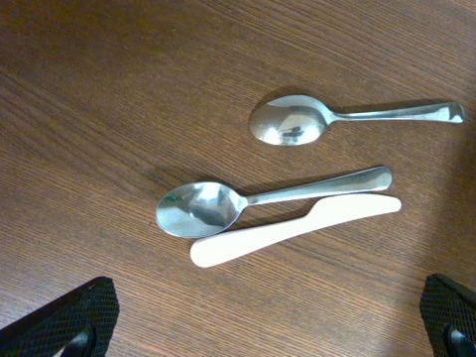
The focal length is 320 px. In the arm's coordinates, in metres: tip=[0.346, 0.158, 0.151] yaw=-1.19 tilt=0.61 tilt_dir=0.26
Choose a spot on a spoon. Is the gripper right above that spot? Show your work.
Spoon: pixel (292, 120)
Spot straight below the gripper: (254, 252)
Gap right in the image ≈ 0.029 m
Gap up in the image ≈ 0.107 m
Image right, in the arm's axes = (cos(yaw), sin(yaw)) = (cos(-1.19), sin(-1.19)) = (0.372, -0.928)
Image up, in the arm's axes = (-sin(yaw), cos(yaw)) = (0.928, 0.372)
Move = gap right × image right + gap up × image up = 0.029 × (0.372, -0.928) + 0.107 × (0.928, 0.372) = (0.110, 0.013) m
Target = tip + move = (0.346, 0.158) + (0.110, 0.013) = (0.456, 0.171) m
Distance to move = √(0.110² + 0.013²) = 0.111 m
Lined up (within 0.02 m)? 0.111 ≥ 0.02, so no
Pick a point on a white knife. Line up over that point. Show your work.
White knife: pixel (218, 248)
Spot straight below the gripper: (254, 252)
Gap right in the image ≈ -0.028 m
Gap up in the image ≈ 0.004 m
Image right, in the arm's axes = (cos(yaw), sin(yaw)) = (cos(-1.19), sin(-1.19)) = (0.372, -0.928)
Image up, in the arm's axes = (-sin(yaw), cos(yaw)) = (0.928, 0.372)
Move = gap right × image right + gap up × image up = -0.028 × (0.372, -0.928) + 0.004 × (0.928, 0.372) = (-0.007, 0.027) m
Target = tip + move = (0.346, 0.158) + (-0.007, 0.027) = (0.339, 0.185) m
Distance to move = √((-0.007)² + 0.027²) = 0.028 m
Lined up to begin with (within 0.02 m)? 0.028 ≥ 0.02, so no
